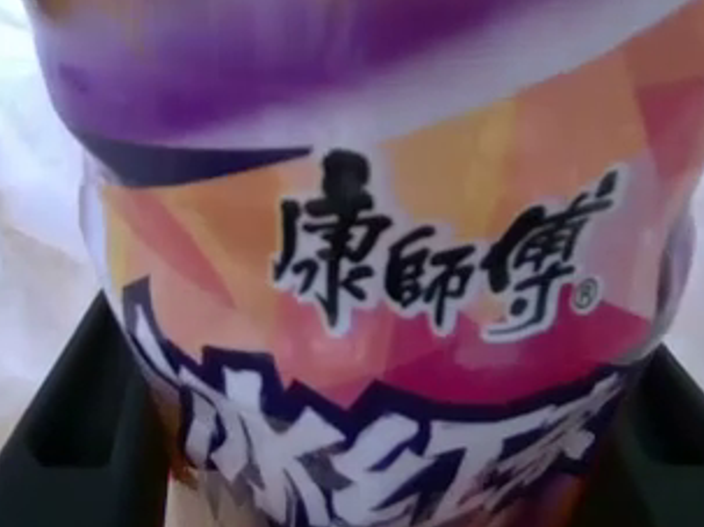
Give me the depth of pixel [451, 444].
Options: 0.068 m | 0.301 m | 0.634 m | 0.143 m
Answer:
0.068 m
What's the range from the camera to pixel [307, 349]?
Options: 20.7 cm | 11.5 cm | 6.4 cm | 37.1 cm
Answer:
6.4 cm
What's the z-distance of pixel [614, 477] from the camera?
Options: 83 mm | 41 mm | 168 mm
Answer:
83 mm
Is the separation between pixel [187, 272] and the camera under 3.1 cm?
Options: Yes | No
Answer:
No
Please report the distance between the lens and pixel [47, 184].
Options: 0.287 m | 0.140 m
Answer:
0.140 m
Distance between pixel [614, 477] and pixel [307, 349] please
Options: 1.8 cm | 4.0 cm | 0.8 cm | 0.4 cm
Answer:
4.0 cm
